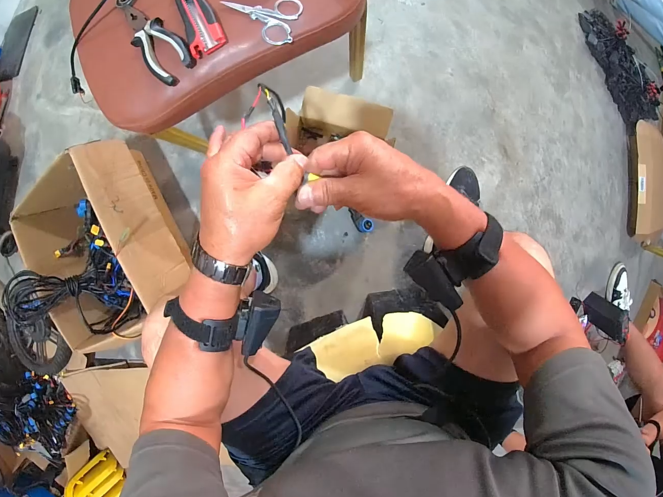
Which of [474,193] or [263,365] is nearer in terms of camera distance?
[263,365]

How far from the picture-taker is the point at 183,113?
1.084ft

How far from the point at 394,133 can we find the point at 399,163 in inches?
20.47

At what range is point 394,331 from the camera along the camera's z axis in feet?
1.836

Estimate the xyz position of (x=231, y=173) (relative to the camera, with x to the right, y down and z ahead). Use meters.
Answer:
(-0.076, -0.058, 0.230)

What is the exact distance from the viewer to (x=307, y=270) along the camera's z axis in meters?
0.816

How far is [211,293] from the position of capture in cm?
25.8

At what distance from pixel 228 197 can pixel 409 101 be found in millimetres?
643

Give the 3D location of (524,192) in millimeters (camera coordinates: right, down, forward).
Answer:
(562, -155, 775)

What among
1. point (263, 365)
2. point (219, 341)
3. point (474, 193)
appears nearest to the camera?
point (219, 341)

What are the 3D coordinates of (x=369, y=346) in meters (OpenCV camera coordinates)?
(0.073, 0.178, 0.556)

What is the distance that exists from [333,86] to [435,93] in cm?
26.1

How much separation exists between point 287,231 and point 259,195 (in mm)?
539

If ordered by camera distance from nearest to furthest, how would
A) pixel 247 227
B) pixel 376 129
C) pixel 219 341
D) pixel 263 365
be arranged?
pixel 247 227 → pixel 219 341 → pixel 263 365 → pixel 376 129

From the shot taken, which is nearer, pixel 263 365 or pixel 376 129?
pixel 263 365

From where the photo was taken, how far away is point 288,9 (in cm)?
26.5

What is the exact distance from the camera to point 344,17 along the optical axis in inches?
11.32

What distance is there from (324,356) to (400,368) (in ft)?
0.496

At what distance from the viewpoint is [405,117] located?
720 millimetres

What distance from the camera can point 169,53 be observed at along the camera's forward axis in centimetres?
27.6

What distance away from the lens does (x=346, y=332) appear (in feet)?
1.929

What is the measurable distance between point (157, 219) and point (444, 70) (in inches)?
30.93

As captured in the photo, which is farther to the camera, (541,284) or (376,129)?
(376,129)
